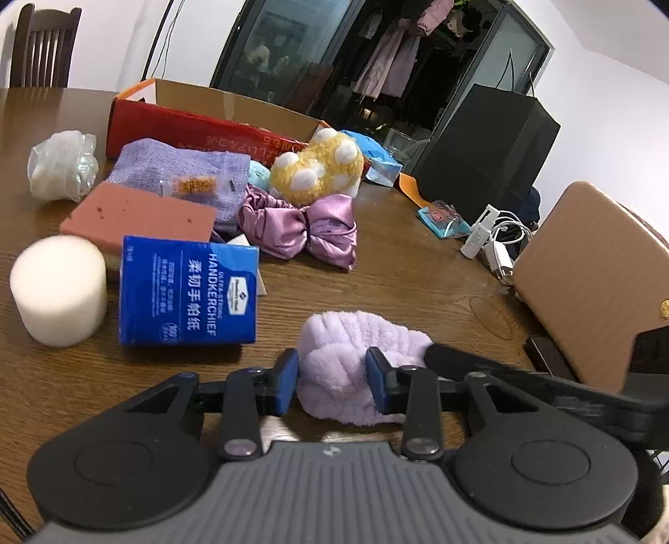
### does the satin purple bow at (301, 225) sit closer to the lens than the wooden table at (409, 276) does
Yep

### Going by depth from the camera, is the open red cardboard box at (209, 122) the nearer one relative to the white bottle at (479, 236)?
Yep

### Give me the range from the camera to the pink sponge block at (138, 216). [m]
Roughly 0.169 m

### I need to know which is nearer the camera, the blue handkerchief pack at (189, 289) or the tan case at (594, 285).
The blue handkerchief pack

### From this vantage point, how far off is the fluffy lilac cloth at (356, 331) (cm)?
Roughly 15.5 cm

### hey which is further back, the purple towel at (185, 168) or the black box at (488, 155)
The black box

